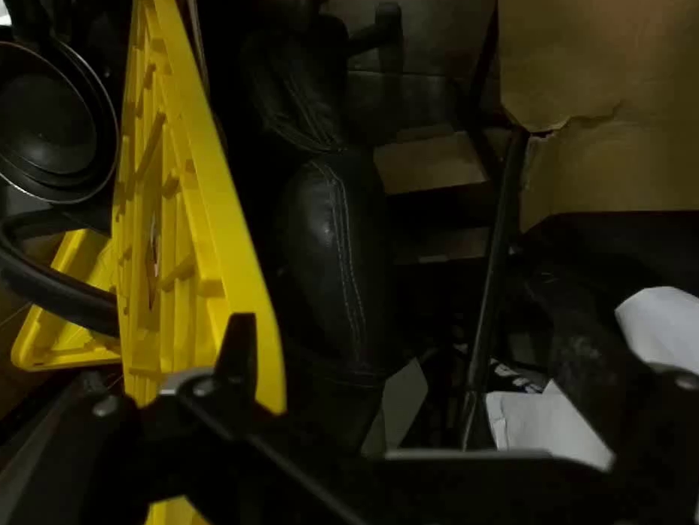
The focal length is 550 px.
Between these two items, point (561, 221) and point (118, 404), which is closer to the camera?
point (118, 404)

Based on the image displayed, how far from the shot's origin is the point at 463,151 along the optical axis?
2.043 ft

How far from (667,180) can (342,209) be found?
0.313 meters

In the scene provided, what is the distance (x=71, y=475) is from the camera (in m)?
0.086

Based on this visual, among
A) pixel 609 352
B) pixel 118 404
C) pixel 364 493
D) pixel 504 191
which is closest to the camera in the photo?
pixel 364 493

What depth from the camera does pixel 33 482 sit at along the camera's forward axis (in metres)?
0.084

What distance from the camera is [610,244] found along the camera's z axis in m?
0.624

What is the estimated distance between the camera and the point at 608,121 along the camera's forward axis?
0.527m

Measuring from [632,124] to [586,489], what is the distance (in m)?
0.514

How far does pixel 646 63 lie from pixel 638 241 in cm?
20.0

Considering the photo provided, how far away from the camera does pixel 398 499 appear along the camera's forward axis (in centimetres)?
7.5

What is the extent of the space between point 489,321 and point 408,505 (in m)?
0.406

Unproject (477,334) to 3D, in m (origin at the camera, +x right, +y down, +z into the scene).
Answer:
(0.104, 0.059, 0.463)

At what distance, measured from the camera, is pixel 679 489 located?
82 millimetres

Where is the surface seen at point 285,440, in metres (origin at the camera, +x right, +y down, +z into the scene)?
(-0.011, 0.029, 0.090)

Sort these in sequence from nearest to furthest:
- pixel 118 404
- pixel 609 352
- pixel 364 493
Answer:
pixel 364 493 → pixel 118 404 → pixel 609 352

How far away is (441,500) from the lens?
80mm

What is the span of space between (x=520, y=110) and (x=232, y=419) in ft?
1.608

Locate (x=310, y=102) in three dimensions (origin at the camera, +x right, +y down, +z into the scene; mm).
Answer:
(-42, -170, 585)

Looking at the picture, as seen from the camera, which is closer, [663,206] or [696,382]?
[696,382]

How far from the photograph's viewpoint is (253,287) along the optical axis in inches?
6.57
